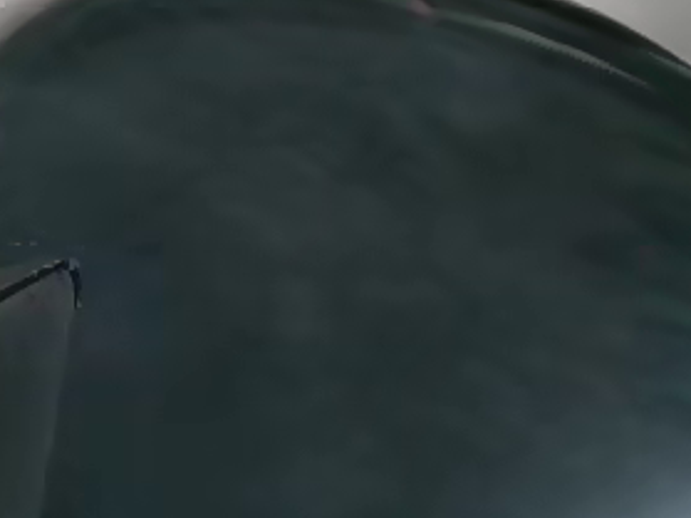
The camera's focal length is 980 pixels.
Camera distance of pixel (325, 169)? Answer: Around 0.187 m.
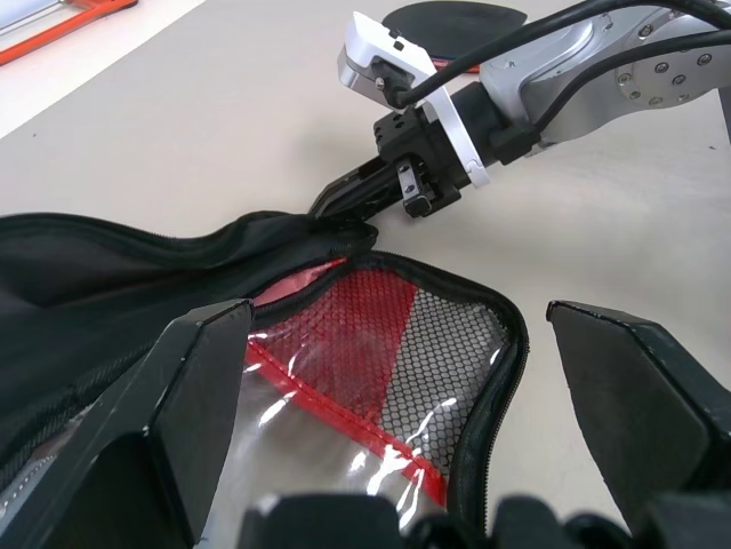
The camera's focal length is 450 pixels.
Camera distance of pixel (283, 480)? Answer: Around 0.200 m.
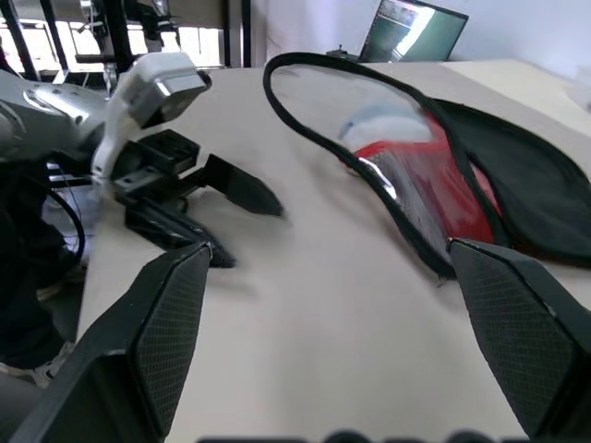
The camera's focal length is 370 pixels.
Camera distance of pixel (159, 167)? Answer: Around 0.248 m.
